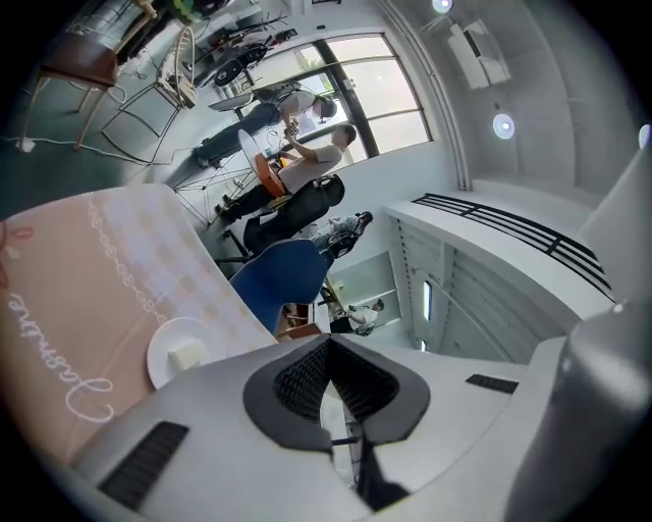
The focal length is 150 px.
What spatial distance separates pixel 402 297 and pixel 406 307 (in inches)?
23.94

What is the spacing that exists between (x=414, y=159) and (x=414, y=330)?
534.4cm

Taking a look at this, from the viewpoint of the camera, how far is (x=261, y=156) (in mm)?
887

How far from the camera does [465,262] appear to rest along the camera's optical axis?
176.4 centimetres

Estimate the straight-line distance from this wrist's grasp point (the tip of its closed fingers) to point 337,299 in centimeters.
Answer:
345.2

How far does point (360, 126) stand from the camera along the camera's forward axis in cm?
275.6

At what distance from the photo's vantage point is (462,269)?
187.2 cm

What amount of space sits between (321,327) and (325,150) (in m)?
1.63

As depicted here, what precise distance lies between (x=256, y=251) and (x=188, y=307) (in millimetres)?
876

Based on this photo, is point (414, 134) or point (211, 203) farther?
point (414, 134)

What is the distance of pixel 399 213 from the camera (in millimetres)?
2794

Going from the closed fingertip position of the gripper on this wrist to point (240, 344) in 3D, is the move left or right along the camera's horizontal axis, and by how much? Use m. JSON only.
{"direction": "left", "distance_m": 0.202}

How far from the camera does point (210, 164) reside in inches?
49.33

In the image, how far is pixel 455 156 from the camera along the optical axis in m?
2.69

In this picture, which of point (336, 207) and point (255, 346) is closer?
point (255, 346)

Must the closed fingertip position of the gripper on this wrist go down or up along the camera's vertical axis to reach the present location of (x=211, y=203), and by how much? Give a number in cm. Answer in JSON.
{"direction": "up", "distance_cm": 58.1}

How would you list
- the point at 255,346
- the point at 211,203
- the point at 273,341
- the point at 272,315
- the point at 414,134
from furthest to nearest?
the point at 414,134 → the point at 211,203 → the point at 272,315 → the point at 273,341 → the point at 255,346

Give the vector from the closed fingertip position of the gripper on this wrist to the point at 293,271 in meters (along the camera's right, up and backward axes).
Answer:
(-0.206, -0.020, -0.786)

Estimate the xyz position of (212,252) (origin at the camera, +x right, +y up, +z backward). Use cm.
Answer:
(-91.0, 5.6, -105.2)

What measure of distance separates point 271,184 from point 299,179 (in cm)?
45.7

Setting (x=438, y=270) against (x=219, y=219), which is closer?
(x=219, y=219)

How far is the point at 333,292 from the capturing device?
3396 millimetres

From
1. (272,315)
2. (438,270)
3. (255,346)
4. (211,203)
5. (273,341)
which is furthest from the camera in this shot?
(438,270)

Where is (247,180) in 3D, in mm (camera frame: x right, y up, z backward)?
(-1239, 1213, -2066)

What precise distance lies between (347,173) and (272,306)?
3178 millimetres

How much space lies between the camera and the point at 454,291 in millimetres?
2190

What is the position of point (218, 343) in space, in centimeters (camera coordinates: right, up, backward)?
(-21.2, -16.4, -24.1)
